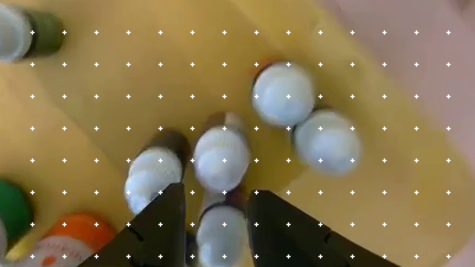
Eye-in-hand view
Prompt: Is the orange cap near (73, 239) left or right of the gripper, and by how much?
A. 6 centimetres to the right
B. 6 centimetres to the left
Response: B. 6 centimetres to the left

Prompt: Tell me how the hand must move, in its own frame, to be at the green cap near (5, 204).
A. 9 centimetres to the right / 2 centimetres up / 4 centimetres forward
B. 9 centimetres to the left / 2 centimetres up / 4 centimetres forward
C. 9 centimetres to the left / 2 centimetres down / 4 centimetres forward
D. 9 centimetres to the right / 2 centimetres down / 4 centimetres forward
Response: C. 9 centimetres to the left / 2 centimetres down / 4 centimetres forward

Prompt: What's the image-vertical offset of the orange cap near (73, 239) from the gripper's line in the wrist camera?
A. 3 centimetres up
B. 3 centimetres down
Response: B. 3 centimetres down

